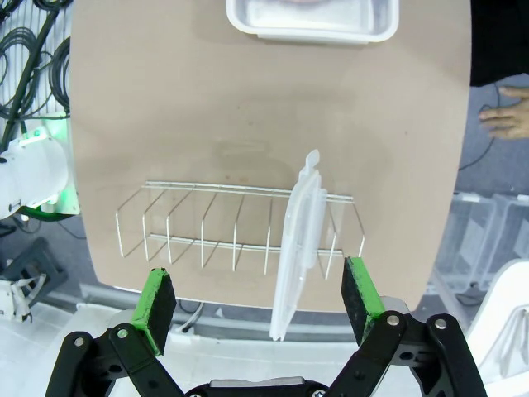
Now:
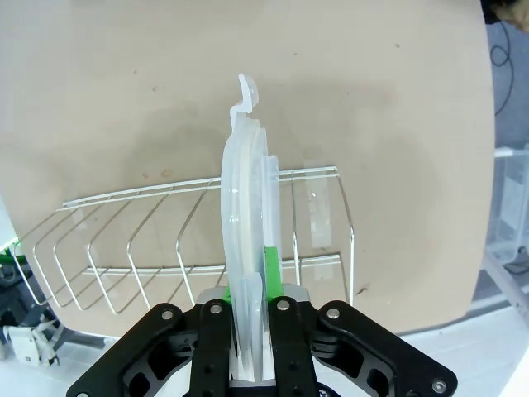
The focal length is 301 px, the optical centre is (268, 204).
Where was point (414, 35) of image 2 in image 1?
[415, 130]
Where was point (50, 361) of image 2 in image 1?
[24, 318]
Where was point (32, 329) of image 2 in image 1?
[12, 283]
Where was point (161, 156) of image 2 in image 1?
[243, 168]
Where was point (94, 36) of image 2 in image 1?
[208, 69]
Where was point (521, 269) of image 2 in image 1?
[473, 302]
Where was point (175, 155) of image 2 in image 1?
[253, 170]
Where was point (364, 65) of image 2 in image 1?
[382, 143]
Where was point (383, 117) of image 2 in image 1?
[385, 175]
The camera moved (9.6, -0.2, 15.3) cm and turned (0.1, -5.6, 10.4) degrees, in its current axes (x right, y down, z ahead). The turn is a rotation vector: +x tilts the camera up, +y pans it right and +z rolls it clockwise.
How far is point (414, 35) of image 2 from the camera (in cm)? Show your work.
Match in image 1: (415, 130)
Lens distortion: too large to triangulate
Depth ≈ 19.5 cm
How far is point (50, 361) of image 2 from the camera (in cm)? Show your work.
Match in image 1: (24, 318)
Lens distortion: too large to triangulate
Depth ≈ 129.1 cm
